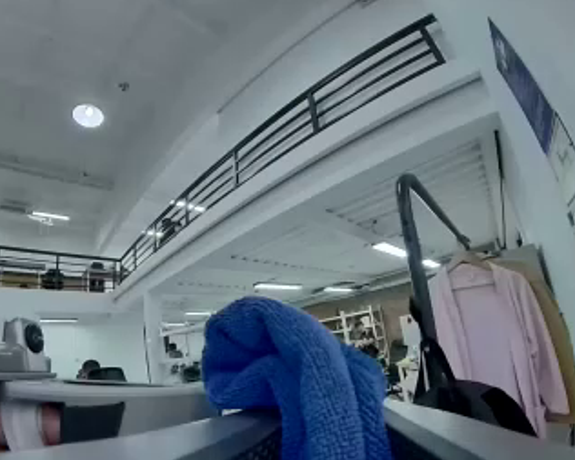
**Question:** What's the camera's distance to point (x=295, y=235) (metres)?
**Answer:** That's 3.63m.

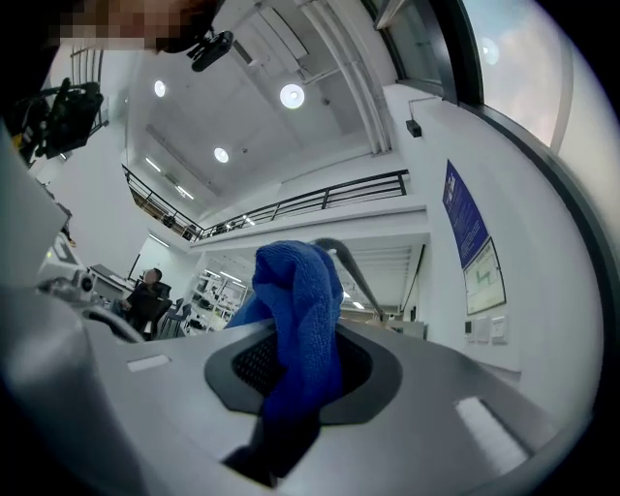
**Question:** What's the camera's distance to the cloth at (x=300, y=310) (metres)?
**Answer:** That's 0.07m.

